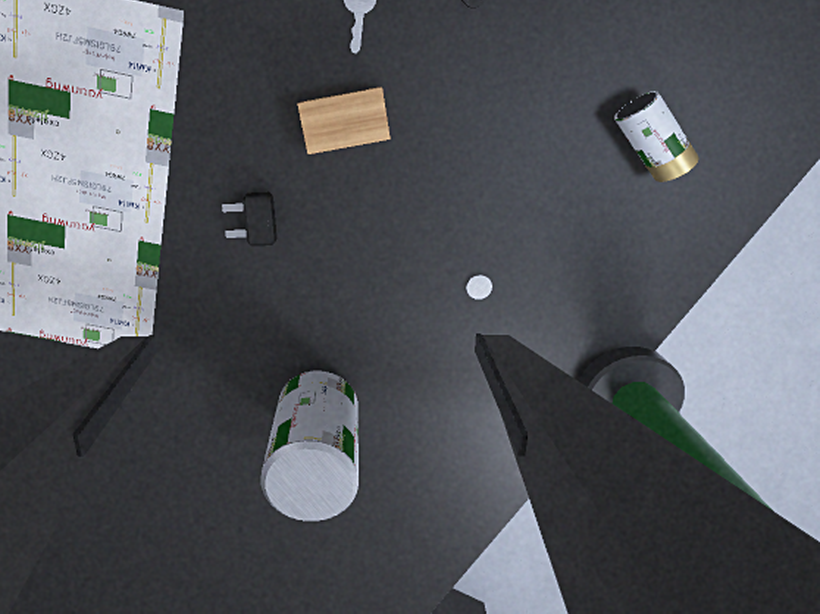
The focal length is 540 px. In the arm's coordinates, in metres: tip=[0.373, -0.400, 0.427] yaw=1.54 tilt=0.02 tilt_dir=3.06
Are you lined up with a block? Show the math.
Block: pixel (344, 121)
Spot straight below the gripper: (343, 157)
Offset right in the picture ≈ 0.001 m
Offset up in the picture ≈ 0.030 m
Picture right, in the arm's axes = (cos(yaw), sin(yaw)) = (cos(1.54), sin(1.54)) = (0.031, 1.000)
Picture up, in the arm's axes = (-sin(yaw), cos(yaw)) = (-1.000, 0.031)
Move = offset right × picture right + offset up × picture up = 0.001 × (0.031, 1.000) + 0.030 × (-1.000, 0.031) = (-0.030, 0.002) m
Goal = tip + move = (0.373, -0.400) + (-0.030, 0.002) = (0.343, -0.398) m
Length of the move = √((-0.030)² + 0.002²) = 0.030 m
Lined up (within 0.02 m)? 0.030 ≥ 0.02, so no
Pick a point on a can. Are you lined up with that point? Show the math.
Can: pixel (313, 448)
Spot straight below the gripper: (343, 157)
Offset right in the picture ≈ -0.022 m
Offset up in the picture ≈ -0.197 m
Picture right, in the arm's axes = (cos(yaw), sin(yaw)) = (cos(1.54), sin(1.54)) = (0.031, 1.000)
Picture up, in the arm's axes = (-sin(yaw), cos(yaw)) = (-1.000, 0.031)
Move = offset right × picture right + offset up × picture up = -0.022 × (0.031, 1.000) + (-0.197) × (-1.000, 0.031) = (0.196, -0.028) m
Goal = tip + move = (0.373, -0.400) + (0.196, -0.028) = (0.569, -0.428) m
Length of the move = √(0.196² + (-0.028)²) = 0.198 m
Lined up (within 0.02 m)? 0.198 ≥ 0.02, so no
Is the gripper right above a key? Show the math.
Key: pixel (359, 5)
Spot straight below the gripper: (343, 157)
Offset right in the picture ≈ 0.013 m
Offset up in the picture ≈ 0.111 m
Picture right, in the arm's axes = (cos(yaw), sin(yaw)) = (cos(1.54), sin(1.54)) = (0.031, 1.000)
Picture up, in the arm's axes = (-sin(yaw), cos(yaw)) = (-1.000, 0.031)
Move = offset right × picture right + offset up × picture up = 0.013 × (0.031, 1.000) + 0.111 × (-1.000, 0.031) = (-0.111, 0.016) m
Goal = tip + move = (0.373, -0.400) + (-0.111, 0.016) = (0.262, -0.384) m
Length of the move = √((-0.111)² + 0.016²) = 0.112 m
Lined up (within 0.02 m)? 0.112 ≥ 0.02, so no
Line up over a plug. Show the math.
Plug: pixel (256, 219)
Spot straight below the gripper: (343, 157)
Offset right in the picture ≈ -0.071 m
Offset up in the picture ≈ -0.047 m
Picture right, in the arm's axes = (cos(yaw), sin(yaw)) = (cos(1.54), sin(1.54)) = (0.031, 1.000)
Picture up, in the arm's axes = (-sin(yaw), cos(yaw)) = (-1.000, 0.031)
Move = offset right × picture right + offset up × picture up = -0.071 × (0.031, 1.000) + (-0.047) × (-1.000, 0.031) = (0.045, -0.072) m
Goal = tip + move = (0.373, -0.400) + (0.045, -0.072) = (0.418, -0.472) m
Length of the move = √(0.045² + (-0.072)²) = 0.085 m
Lined up before the move (within 0.02 m)? 0.085 ≥ 0.02, so no
